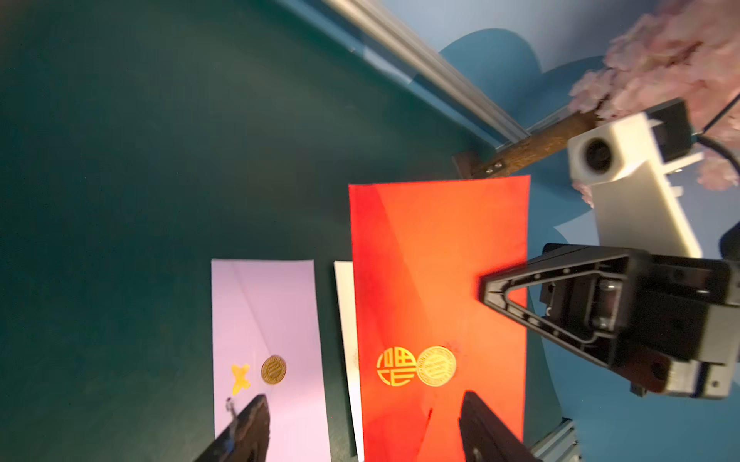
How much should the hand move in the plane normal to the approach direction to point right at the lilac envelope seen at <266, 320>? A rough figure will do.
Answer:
The sideways and vertical offset from the gripper's axis to the lilac envelope seen at <266, 320> is 104 millimeters left and 96 millimeters down.
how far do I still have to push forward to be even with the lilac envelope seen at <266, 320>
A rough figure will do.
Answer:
The forward offset of the lilac envelope from the gripper's fingertips along the approach axis is 152 millimeters.
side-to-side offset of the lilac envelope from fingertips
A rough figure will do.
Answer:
Measured left/right from the fingertips, the lilac envelope sits 104 millimeters left.
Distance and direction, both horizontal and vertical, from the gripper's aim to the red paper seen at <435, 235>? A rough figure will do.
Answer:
Relative to where the gripper currently aims, the red paper lies 40 millimeters right and 29 millimeters up.
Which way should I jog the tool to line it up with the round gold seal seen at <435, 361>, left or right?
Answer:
The side of the gripper that the round gold seal seen at <435, 361> is on is the right.
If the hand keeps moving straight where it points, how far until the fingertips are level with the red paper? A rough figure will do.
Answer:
Counting only the direction the gripper points, the red paper is ahead of the jaw tips by 73 millimeters.
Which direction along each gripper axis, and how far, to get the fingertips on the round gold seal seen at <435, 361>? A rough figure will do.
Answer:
Using the gripper's own axes, the move from the fingertips to the round gold seal seen at <435, 361> is 42 millimeters right, 36 millimeters down and 47 millimeters forward.
